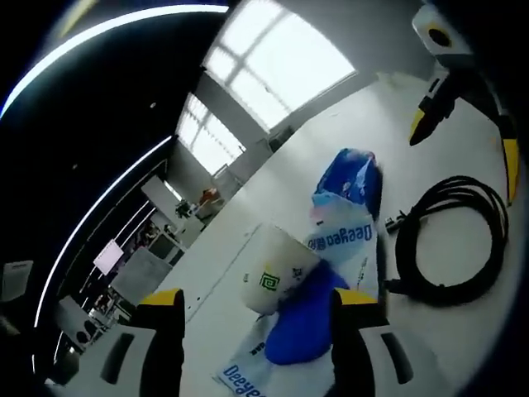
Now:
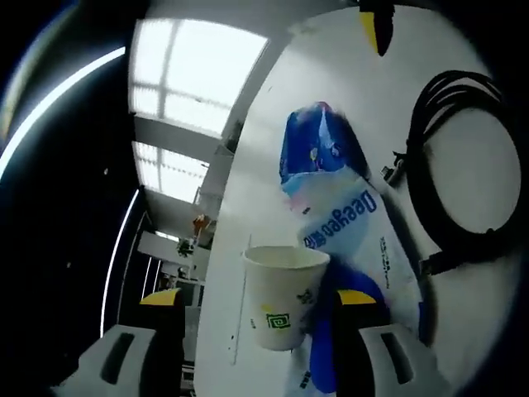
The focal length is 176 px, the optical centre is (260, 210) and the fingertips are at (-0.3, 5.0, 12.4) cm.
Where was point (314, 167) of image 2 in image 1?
[342, 194]
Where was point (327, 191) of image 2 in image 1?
[343, 214]
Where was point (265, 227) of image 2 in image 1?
[277, 222]
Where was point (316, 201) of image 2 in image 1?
[332, 218]
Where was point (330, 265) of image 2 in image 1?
[319, 265]
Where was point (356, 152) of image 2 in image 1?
[376, 199]
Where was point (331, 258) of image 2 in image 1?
[323, 261]
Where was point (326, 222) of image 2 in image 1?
[332, 234]
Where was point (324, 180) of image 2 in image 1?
[345, 206]
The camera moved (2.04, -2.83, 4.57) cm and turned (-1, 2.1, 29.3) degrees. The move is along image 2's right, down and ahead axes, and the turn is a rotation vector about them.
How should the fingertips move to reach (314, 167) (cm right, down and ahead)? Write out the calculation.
Match in image 1: (342, 194)
Lens distortion: too large to triangulate
Depth by eye: about 17.5 cm
Right of the camera: about 5.7 cm
Down from the camera: about -4.5 cm
From the fingertips = (right, down, depth) - fingertips = (5.7, -4.5, 17.5) - (-0.3, 5.0, 12.4) = (6.0, -9.5, 5.1) cm
Between the fingers? no
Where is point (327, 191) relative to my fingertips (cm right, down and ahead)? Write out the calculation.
Match in image 1: (343, 214)
Lens distortion: too large to triangulate
Depth by eye: about 14.6 cm
Right of the camera: about 5.9 cm
Down from the camera: about -1.7 cm
From the fingertips = (right, down, depth) - fingertips = (5.9, -1.7, 14.6) - (-0.3, 5.0, 12.4) = (6.2, -6.7, 2.2) cm
Between the fingers? no
